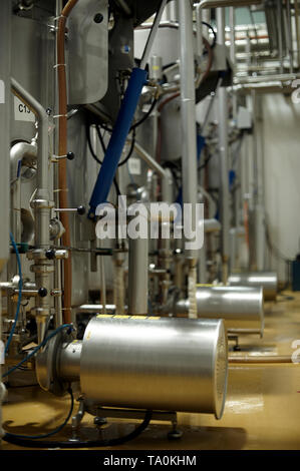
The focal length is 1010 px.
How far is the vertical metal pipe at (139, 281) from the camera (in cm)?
350.4
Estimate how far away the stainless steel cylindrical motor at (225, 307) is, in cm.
435.7
